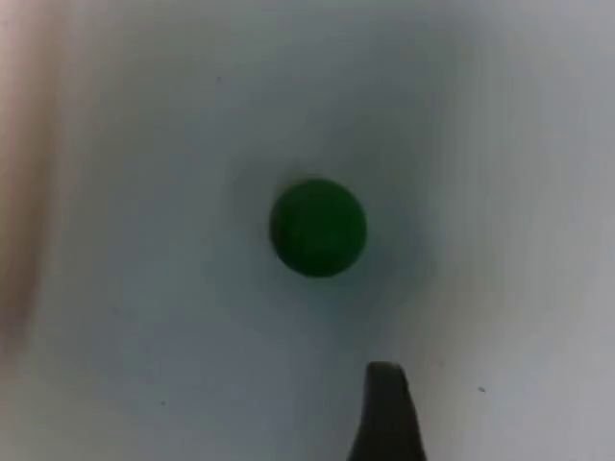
- I need the width of the green ball. No need to be exact. Spell it out.
- Forty-six millimetres.
